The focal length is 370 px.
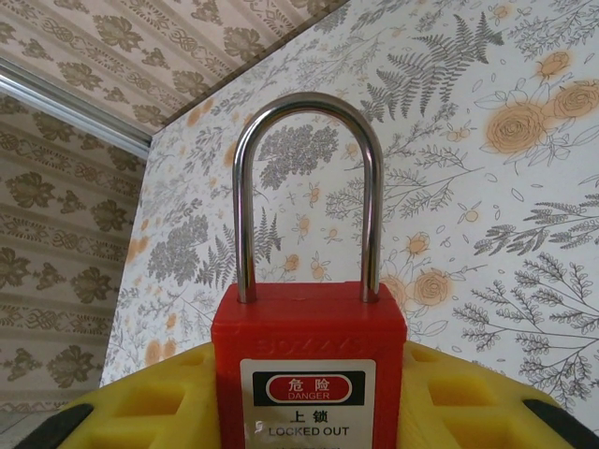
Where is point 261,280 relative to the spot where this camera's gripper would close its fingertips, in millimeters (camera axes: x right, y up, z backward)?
(-47, -28, -321)

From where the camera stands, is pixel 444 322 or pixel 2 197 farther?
pixel 2 197

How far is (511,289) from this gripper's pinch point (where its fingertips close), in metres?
0.21

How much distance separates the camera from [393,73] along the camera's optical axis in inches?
15.14

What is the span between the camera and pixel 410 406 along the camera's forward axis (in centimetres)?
6.9

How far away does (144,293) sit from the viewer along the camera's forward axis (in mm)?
574

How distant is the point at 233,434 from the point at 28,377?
675 mm

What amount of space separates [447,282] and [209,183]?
0.39 meters

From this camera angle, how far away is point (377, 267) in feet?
0.26

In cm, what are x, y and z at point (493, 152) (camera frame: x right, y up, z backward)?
(15.3, 5.8, -29.0)

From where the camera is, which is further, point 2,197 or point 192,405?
point 2,197

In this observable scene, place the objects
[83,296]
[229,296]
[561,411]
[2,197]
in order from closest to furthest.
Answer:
[561,411] < [229,296] < [2,197] < [83,296]

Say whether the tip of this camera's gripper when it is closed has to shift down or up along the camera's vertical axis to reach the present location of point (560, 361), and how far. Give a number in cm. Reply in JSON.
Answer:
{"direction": "down", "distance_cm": 4.9}

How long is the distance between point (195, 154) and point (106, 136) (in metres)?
0.27

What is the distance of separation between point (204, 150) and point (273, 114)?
556 millimetres

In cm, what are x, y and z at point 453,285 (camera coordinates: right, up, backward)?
(11.5, -4.7, -27.7)

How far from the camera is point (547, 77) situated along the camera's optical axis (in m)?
0.28

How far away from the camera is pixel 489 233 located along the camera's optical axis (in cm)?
27.2

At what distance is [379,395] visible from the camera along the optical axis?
76 millimetres

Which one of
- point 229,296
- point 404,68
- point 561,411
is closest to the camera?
point 561,411

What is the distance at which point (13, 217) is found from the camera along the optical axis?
604 millimetres

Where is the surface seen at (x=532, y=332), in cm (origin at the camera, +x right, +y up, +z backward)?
(15.0, -7.1, -23.6)

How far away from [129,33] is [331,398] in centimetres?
65.5

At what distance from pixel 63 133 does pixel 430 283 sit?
727mm

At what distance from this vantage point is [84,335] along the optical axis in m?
0.65

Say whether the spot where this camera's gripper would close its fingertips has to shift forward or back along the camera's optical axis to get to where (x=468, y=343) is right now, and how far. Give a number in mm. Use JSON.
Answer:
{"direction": "forward", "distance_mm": 165}

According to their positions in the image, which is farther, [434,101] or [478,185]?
[434,101]
